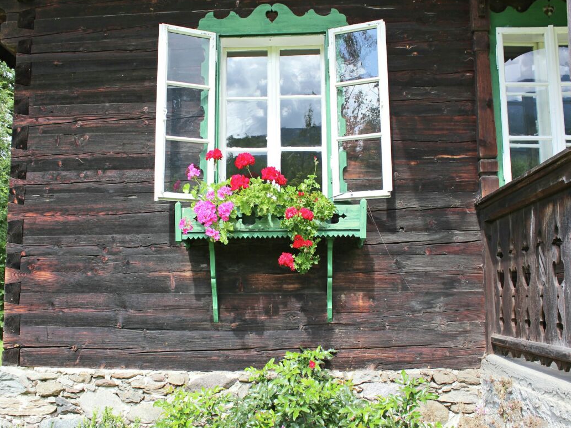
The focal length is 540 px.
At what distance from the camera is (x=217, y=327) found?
3.77 m

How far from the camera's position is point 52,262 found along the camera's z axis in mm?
3910

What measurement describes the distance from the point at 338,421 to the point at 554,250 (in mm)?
1576

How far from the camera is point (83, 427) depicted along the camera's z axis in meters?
3.67

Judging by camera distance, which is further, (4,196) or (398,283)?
(4,196)

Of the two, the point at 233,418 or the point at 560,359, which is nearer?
the point at 560,359

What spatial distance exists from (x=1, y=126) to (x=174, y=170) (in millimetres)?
11522

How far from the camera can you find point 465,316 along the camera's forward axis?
3.76 metres

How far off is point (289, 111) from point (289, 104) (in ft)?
0.17

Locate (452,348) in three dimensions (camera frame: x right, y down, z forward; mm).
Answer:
(1144, 921, 3732)

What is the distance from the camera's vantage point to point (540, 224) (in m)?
2.93

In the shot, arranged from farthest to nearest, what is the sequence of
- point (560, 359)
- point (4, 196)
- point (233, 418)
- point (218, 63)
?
1. point (4, 196)
2. point (218, 63)
3. point (233, 418)
4. point (560, 359)

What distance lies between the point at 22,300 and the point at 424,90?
332cm

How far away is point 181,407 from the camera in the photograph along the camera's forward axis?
3.32 metres

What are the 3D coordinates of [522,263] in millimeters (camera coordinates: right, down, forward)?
(1386, 290, 3197)

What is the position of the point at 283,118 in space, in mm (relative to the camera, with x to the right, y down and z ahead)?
(-20, -717, 4032)

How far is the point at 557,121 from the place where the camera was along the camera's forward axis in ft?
12.6

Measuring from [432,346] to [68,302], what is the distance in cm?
261

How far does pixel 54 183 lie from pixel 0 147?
10.7 m

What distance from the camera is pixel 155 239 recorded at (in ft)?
12.7

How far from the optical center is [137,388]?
3.73 m

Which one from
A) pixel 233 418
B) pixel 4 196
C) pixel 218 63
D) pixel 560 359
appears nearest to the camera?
pixel 560 359

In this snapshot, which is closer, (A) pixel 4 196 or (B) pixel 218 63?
(B) pixel 218 63
